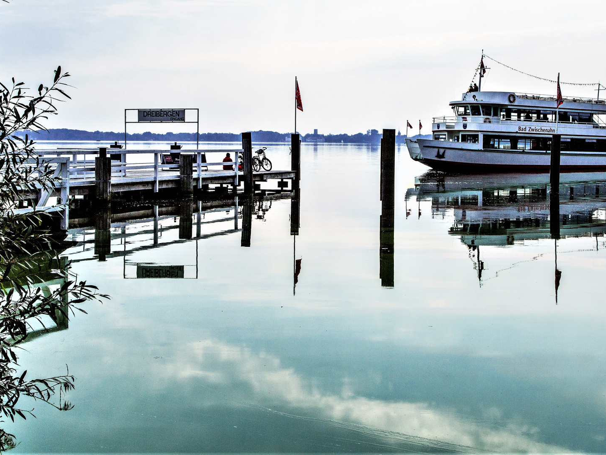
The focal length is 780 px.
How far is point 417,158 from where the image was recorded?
4951 centimetres

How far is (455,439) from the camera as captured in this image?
5.56m

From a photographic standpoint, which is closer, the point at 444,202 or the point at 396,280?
the point at 396,280

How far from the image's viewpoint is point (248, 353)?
25.2 ft

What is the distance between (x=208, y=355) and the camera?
761 cm

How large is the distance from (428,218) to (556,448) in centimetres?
1627

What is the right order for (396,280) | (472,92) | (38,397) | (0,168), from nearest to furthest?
(0,168)
(38,397)
(396,280)
(472,92)

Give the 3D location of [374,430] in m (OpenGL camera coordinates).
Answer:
(0.53, -1.49, -5.73)

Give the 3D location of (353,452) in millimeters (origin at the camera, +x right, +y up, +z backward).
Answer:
(350, -1543, -5380)

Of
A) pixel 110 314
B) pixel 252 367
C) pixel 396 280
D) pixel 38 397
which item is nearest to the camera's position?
pixel 38 397

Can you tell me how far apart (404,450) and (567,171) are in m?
47.1

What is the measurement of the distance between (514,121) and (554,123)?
295cm

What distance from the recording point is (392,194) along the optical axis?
72.6ft

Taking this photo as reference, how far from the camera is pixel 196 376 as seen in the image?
6.97 meters

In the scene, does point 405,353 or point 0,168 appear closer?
point 0,168

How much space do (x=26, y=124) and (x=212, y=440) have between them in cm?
253

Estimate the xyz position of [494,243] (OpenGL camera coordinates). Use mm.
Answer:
(3979, -327, -16106)

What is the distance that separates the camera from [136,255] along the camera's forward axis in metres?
13.8

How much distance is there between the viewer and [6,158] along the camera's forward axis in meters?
4.35

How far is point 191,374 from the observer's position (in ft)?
23.1

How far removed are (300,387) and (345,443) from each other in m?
1.19

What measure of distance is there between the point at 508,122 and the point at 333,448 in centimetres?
4383

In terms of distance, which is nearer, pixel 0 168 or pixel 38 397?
pixel 0 168
